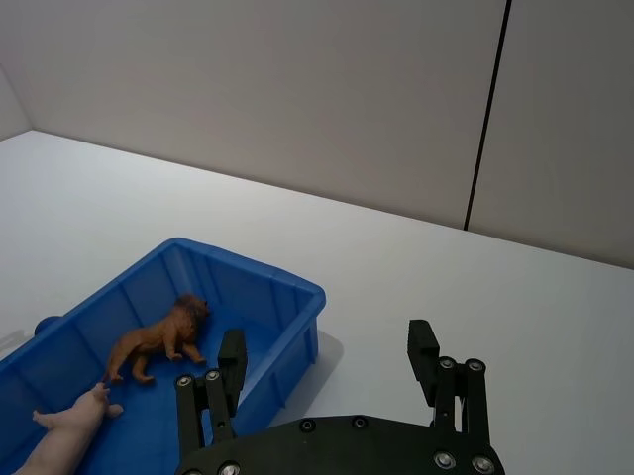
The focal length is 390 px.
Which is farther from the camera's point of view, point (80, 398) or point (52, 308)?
point (52, 308)

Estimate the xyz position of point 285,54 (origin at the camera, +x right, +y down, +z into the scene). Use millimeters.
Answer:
(-36, -228, 482)

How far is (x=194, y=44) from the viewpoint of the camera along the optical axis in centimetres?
54.2

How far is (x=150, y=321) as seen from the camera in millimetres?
373

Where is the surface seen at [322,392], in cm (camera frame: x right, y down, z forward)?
(0.6, 12.7, 32.0)

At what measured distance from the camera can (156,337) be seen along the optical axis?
33.5cm

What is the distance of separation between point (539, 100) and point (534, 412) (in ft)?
0.910

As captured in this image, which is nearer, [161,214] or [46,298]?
[46,298]

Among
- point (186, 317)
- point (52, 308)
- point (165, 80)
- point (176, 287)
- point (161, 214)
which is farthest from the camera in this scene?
point (165, 80)

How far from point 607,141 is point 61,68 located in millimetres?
863

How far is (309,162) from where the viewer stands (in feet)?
1.820

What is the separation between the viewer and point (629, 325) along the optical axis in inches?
13.61

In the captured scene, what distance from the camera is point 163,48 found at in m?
0.573

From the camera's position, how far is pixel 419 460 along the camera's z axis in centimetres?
10.6

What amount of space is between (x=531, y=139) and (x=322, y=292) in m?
0.268

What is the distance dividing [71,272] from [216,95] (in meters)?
0.313

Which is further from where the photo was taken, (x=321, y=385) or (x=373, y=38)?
(x=373, y=38)

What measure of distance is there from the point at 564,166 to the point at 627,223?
84mm

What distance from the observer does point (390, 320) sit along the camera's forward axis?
376 millimetres

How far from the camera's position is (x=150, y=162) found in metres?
0.699

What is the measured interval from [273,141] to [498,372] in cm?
41.2

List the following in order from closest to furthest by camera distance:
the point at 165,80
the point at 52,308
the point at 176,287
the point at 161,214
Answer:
the point at 176,287
the point at 52,308
the point at 161,214
the point at 165,80

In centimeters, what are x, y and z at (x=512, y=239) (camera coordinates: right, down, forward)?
(23.4, 0.2, 45.9)
